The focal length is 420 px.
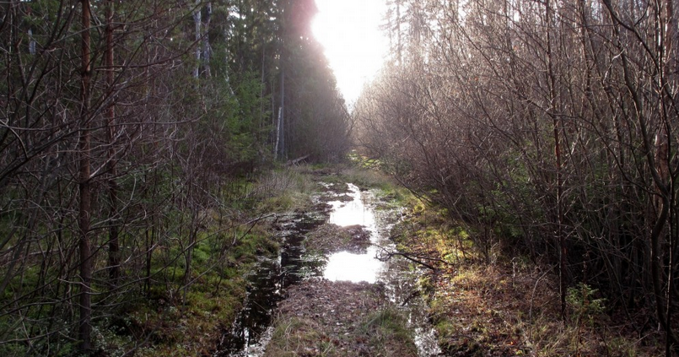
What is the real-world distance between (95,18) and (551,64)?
170 inches

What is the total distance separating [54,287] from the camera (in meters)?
4.70

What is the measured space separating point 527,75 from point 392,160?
1025cm

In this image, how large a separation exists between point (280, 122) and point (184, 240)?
64.5 feet

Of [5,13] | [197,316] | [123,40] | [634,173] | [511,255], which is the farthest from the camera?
[511,255]

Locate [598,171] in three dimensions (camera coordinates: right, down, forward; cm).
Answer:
(321, -8, 516)

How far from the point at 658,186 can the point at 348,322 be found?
450 centimetres

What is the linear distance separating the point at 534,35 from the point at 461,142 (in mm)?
2747

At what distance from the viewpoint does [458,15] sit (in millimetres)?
6176

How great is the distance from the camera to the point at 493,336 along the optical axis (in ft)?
17.7

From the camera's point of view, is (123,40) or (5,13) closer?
(5,13)

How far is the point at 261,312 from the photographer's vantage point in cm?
677

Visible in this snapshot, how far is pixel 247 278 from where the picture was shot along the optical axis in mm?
8086

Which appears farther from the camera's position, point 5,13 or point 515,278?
point 515,278

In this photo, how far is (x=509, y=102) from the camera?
627 cm

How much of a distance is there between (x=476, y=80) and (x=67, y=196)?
539 cm

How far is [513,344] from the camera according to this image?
5.10 m

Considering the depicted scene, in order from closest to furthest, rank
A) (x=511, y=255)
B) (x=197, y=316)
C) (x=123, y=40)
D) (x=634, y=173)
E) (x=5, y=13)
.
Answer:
(x=5, y=13) → (x=123, y=40) → (x=634, y=173) → (x=197, y=316) → (x=511, y=255)

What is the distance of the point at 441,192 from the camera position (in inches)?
332

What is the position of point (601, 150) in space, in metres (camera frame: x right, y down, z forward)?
(3.17, -0.34, 5.04)

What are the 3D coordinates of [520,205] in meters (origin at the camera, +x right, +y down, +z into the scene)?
(2.64, 0.39, 6.10)

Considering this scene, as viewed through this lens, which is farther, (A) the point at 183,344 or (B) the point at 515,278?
(B) the point at 515,278

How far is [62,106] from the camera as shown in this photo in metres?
3.10
